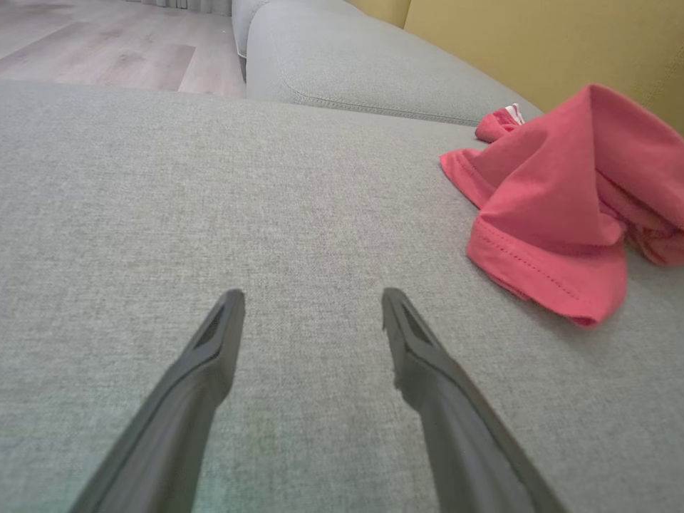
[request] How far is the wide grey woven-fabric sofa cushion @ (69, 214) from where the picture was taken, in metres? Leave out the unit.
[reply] 0.146
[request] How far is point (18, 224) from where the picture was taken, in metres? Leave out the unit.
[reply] 0.136
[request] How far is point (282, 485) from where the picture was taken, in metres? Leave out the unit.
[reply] 0.095
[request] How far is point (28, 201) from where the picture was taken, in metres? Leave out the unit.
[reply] 0.147
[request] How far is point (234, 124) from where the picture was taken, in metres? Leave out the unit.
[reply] 0.258
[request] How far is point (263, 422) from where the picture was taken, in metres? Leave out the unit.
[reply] 0.104
